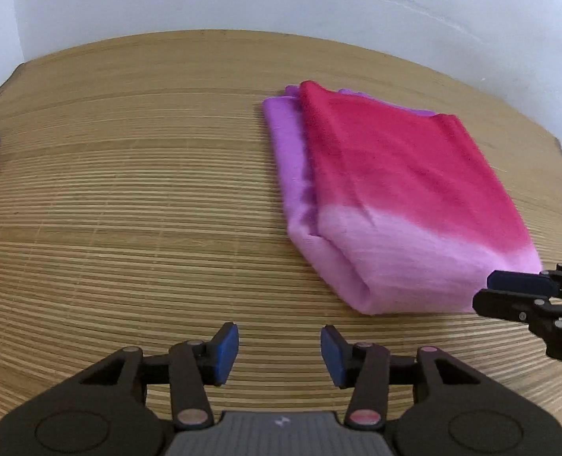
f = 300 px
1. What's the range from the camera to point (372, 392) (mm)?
65 mm
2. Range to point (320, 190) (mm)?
258 mm
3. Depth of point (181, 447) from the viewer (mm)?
43 mm
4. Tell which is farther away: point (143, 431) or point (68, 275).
point (68, 275)
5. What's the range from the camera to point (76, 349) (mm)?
177 mm
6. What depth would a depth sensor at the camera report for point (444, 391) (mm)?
59 mm
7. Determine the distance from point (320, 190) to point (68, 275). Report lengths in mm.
242 mm
